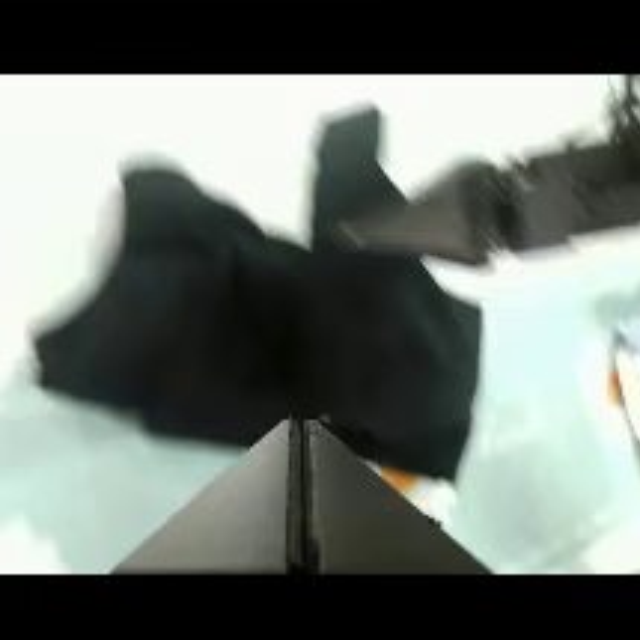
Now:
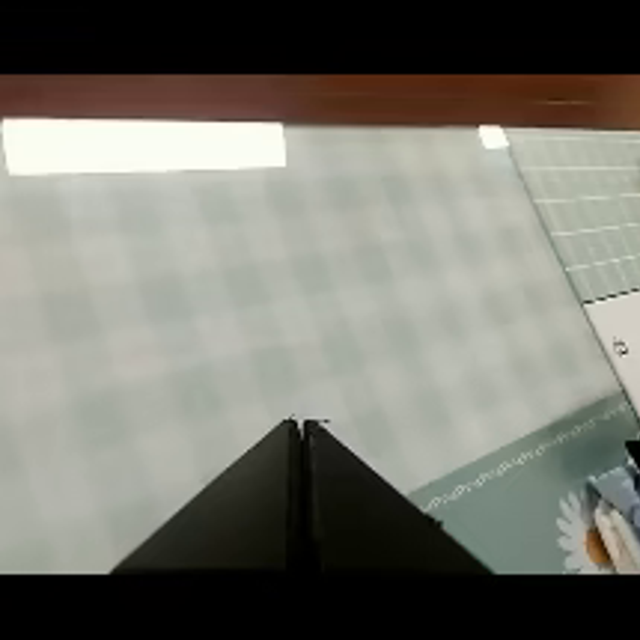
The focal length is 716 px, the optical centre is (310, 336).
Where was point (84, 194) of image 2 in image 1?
out of view
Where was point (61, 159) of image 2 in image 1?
out of view
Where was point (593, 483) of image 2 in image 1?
[621, 329]
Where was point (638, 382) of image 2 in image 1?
out of view
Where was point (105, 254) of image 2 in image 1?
out of view
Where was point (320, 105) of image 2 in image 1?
out of view
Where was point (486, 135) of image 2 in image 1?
out of view
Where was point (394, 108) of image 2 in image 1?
out of view
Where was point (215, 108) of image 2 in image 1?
out of view
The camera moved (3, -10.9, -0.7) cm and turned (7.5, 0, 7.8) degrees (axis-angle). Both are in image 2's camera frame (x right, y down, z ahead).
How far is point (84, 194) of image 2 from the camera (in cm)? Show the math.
Same point in image 1: out of view, so can't triangulate
Depth ~ 56.5 cm
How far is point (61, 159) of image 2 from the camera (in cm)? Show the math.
Same point in image 1: out of view, so can't triangulate
Depth ~ 56.6 cm
